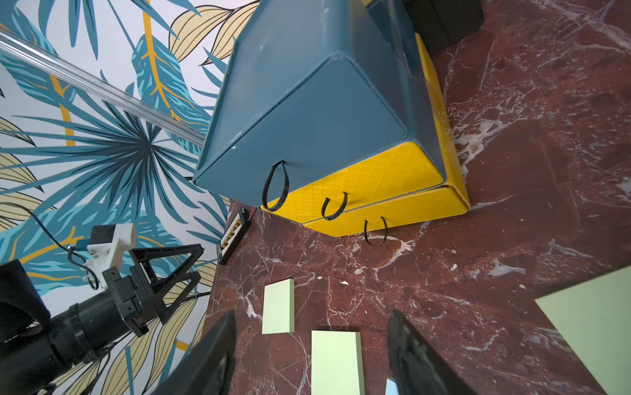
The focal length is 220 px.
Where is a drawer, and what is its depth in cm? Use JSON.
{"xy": [437, 203], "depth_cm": 22.0}
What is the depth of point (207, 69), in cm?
56.2
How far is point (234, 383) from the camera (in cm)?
42.6
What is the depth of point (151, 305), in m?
0.25
